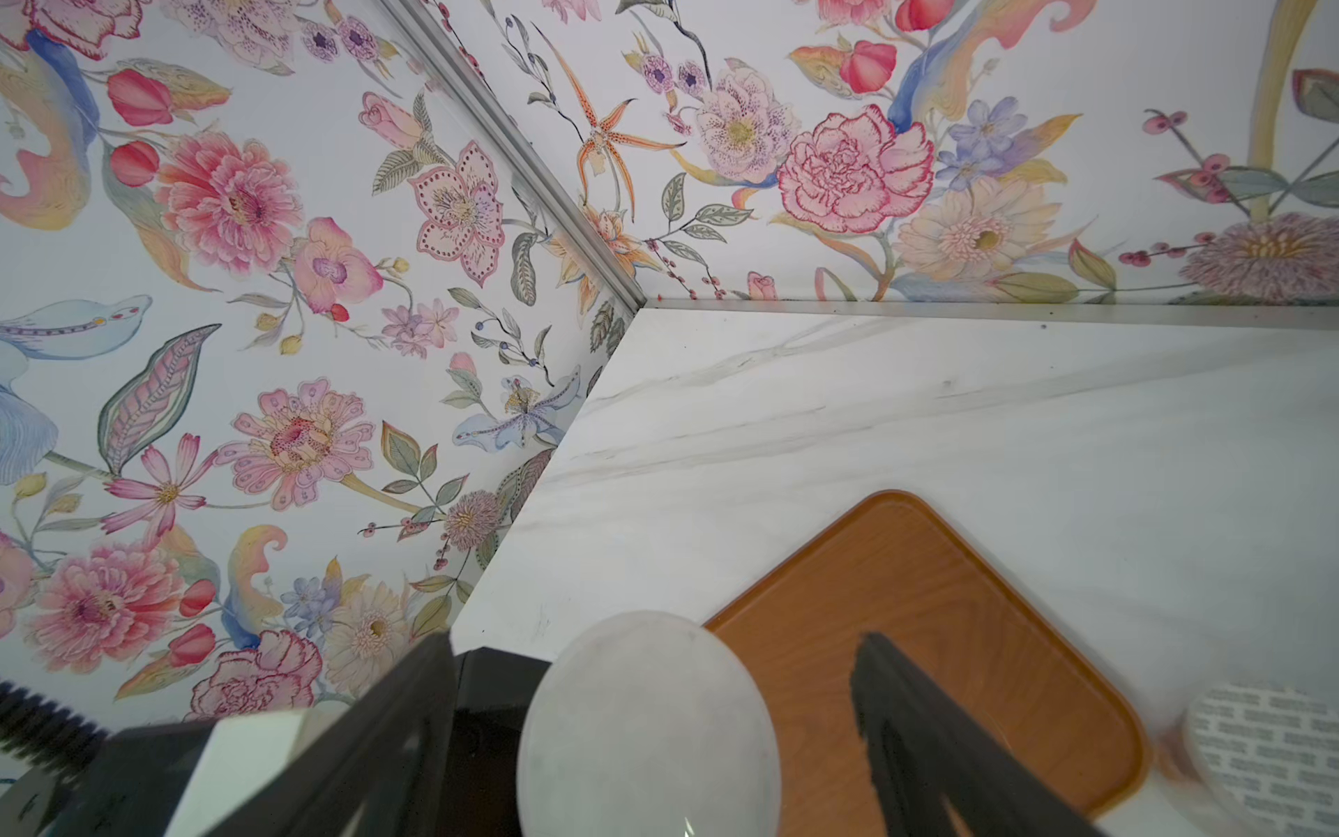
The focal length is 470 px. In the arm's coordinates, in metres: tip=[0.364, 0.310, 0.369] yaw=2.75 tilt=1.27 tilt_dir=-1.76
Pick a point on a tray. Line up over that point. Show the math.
Tray: at (890, 573)
Going straight down, the gripper lands at: (939, 813)
Error right in the picture ≈ 0.018 m (as if seen from straight overhead; perspective puts the point's pixel left of the landing spot)
Error up in the picture ≈ 0.146 m
Picture right, in the arm's axes = (cos(yaw), sin(yaw)) = (cos(2.75), sin(2.75)) = (-0.924, 0.382)
Picture up, in the arm's axes = (-sin(yaw), cos(yaw)) = (-0.382, -0.924)
Move = error right × picture right + error up × picture up = 0.018 × (-0.924, 0.382) + 0.146 × (-0.382, -0.924) = (-0.072, -0.128) m
New position = tip + move = (0.364, 0.310) + (-0.072, -0.128) = (0.292, 0.182) m
Length of the move = √((-0.072)² + (-0.128)²) = 0.147 m
Lined up already (within 0.02 m)? 0.147 ≥ 0.02, so no
